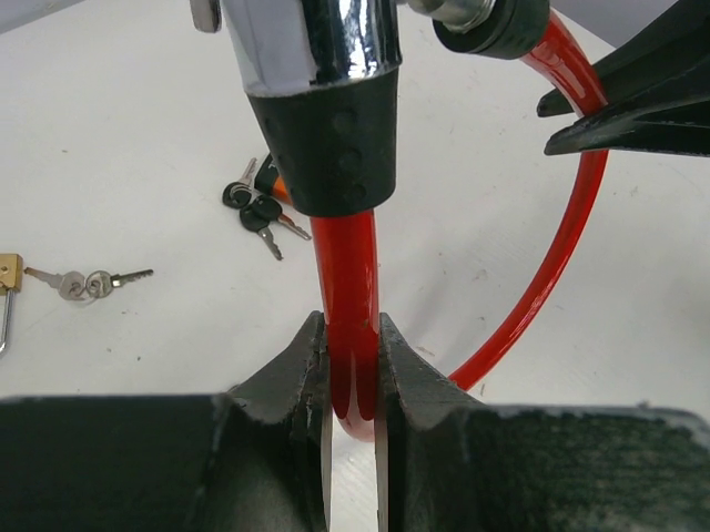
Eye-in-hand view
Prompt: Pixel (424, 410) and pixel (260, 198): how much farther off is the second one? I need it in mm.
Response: 281 millimetres

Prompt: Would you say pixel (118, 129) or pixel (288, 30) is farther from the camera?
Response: pixel (118, 129)

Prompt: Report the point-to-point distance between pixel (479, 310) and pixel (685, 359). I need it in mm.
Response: 184 millimetres

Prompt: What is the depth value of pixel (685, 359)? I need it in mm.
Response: 362 millimetres

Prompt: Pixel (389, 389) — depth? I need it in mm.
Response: 88 millimetres

